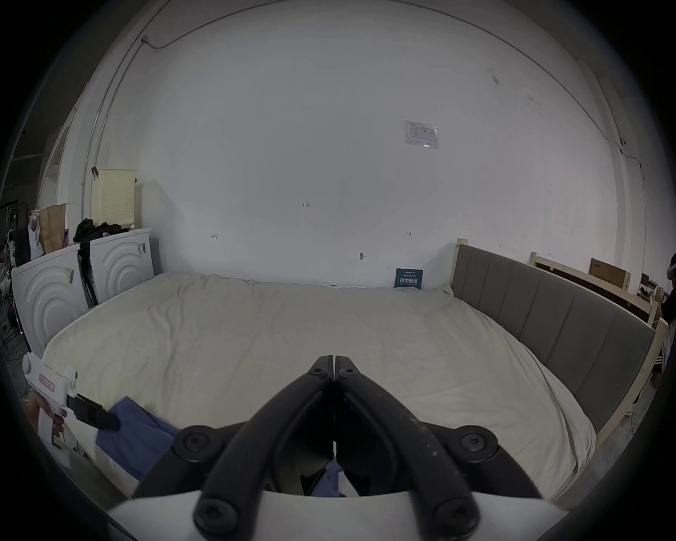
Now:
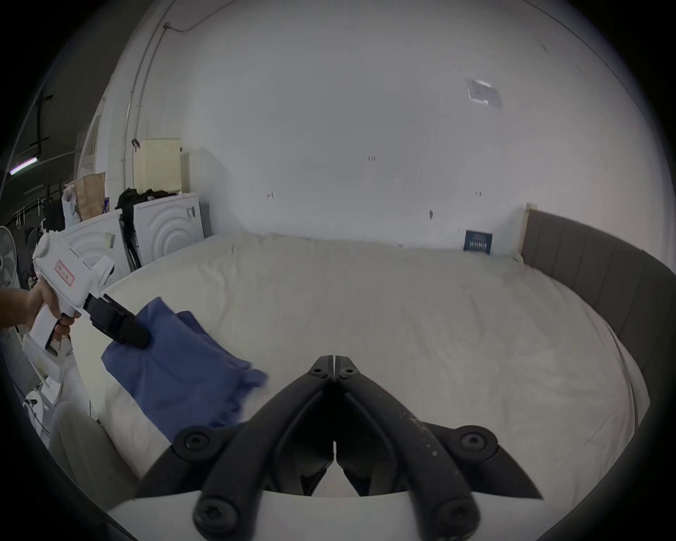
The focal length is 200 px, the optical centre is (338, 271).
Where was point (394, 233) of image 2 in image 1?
[326, 274]
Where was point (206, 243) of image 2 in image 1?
[154, 282]
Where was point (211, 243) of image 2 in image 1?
[159, 283]
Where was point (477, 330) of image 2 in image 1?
[380, 374]
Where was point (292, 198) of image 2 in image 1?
[233, 241]
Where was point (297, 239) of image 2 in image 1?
[237, 282]
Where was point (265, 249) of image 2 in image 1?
[207, 293]
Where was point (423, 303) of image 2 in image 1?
[335, 350]
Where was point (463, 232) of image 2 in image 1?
[393, 270]
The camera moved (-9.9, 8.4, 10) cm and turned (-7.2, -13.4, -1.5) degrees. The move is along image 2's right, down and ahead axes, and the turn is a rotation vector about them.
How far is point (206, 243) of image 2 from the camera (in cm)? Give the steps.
Same point in image 1: (154, 282)
Lens distortion: too large to triangulate
Depth by eye ≈ 102.3 cm
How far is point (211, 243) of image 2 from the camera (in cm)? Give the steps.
Same point in image 1: (159, 283)
Lens distortion: too large to triangulate
Depth by eye ≈ 101.1 cm
